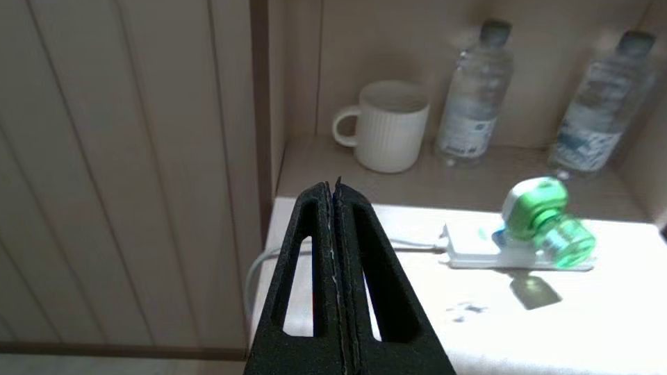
**At which pixel can you see any strip, and how far away, in cm?**
x=475, y=251, 49.5 cm

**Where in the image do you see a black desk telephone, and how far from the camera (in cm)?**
There isn't a black desk telephone in this view.

**Find the table and give the pixel.**
x=574, y=348

